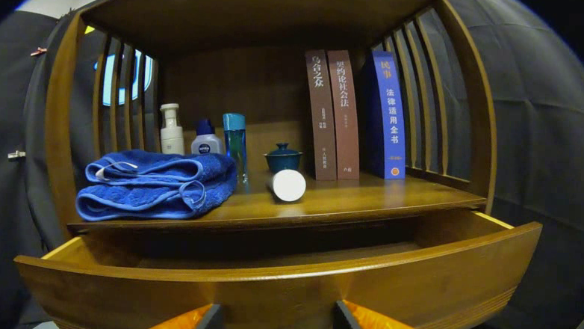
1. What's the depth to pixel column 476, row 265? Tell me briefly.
I'd estimate 140mm.
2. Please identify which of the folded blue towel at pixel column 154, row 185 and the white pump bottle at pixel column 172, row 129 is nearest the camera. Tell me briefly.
The folded blue towel sits closer.
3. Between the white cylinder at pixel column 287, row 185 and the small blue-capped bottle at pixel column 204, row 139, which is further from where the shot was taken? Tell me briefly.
The small blue-capped bottle is the farther one.
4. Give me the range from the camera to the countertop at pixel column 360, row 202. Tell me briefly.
Its depth is about 269mm.
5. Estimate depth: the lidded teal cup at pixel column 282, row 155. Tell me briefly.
Its depth is about 455mm.
